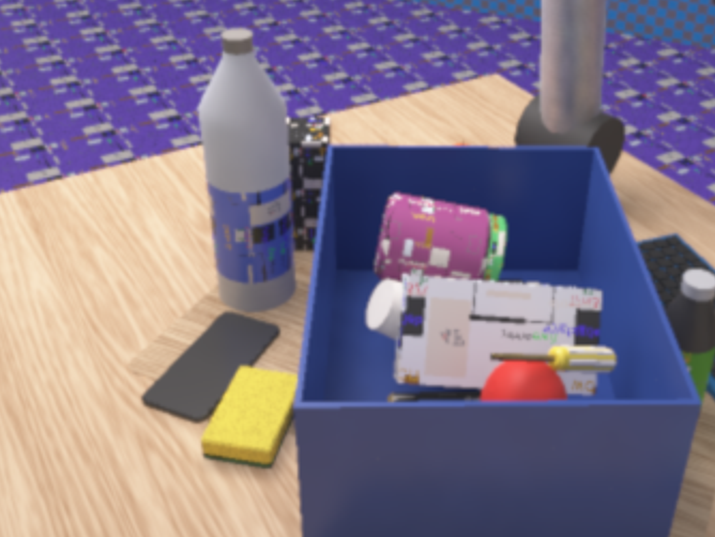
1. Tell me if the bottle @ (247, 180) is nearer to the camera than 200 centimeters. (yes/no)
Yes.
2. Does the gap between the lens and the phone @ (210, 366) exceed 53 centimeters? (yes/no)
Yes.
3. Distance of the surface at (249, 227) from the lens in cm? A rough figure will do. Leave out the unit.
97
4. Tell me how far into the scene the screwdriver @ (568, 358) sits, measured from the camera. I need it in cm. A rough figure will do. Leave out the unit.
74
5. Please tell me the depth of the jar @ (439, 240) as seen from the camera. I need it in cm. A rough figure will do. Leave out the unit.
86
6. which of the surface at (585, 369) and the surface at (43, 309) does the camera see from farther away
surface at (43, 309)
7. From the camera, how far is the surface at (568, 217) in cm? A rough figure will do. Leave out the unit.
104
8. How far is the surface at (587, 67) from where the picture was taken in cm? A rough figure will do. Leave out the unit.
105
